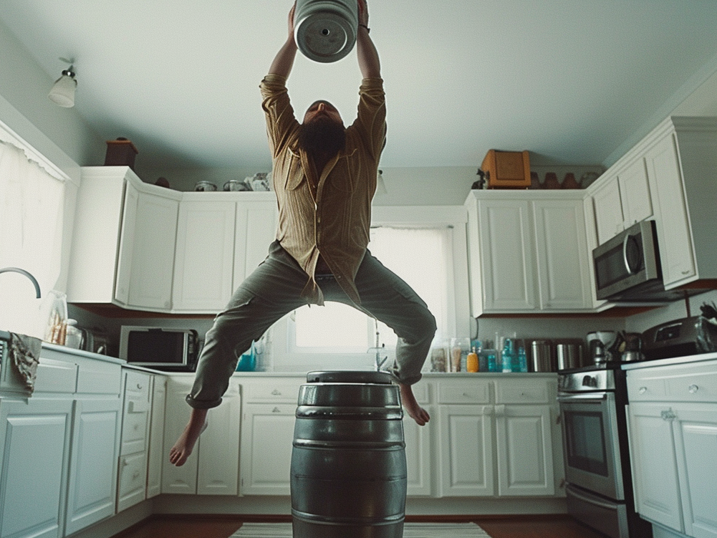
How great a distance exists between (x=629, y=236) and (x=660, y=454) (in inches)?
56.4

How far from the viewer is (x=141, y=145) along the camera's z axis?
4.74 metres

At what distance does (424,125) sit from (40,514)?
3454mm

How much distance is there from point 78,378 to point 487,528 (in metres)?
2.61

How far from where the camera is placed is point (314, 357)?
4721 millimetres

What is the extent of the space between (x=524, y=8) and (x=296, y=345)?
293cm

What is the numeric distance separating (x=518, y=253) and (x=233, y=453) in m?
2.58

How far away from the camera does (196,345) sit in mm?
4419

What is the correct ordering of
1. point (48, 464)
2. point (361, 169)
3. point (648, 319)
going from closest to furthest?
point (361, 169) < point (48, 464) < point (648, 319)

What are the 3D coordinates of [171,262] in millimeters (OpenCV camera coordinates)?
(-1457, -50, 4502)

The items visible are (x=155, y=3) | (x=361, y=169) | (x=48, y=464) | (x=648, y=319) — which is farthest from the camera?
(x=648, y=319)

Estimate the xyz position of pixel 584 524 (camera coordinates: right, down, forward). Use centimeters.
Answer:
(140, 160, 374)

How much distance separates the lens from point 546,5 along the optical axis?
3108mm

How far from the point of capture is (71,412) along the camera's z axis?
2.67 meters

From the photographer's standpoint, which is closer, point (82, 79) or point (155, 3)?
point (155, 3)

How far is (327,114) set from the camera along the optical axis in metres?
1.84

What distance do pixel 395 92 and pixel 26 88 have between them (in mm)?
2316

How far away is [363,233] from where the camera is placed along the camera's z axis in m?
1.85

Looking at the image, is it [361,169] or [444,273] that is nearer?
[361,169]

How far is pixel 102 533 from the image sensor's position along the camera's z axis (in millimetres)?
3181

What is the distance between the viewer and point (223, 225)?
15.2 ft

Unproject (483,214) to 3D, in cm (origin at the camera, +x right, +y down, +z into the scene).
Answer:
(98, -43, 466)

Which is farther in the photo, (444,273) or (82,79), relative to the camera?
(444,273)
